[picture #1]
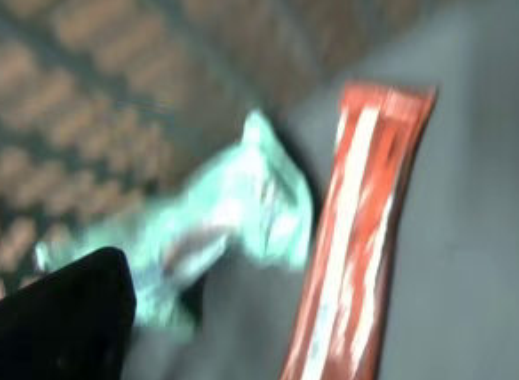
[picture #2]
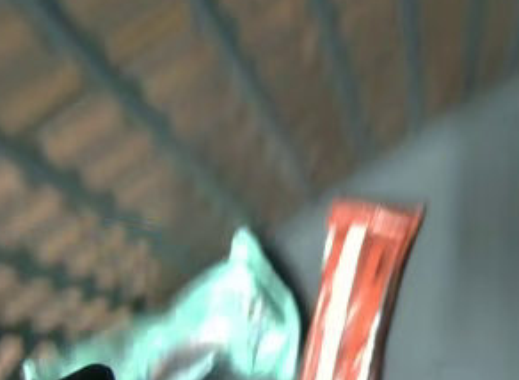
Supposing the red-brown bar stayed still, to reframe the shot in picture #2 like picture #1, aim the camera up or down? Down.
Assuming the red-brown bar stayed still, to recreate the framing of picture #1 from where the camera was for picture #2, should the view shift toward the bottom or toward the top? Toward the bottom.
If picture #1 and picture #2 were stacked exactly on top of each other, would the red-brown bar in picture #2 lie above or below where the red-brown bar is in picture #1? Below.
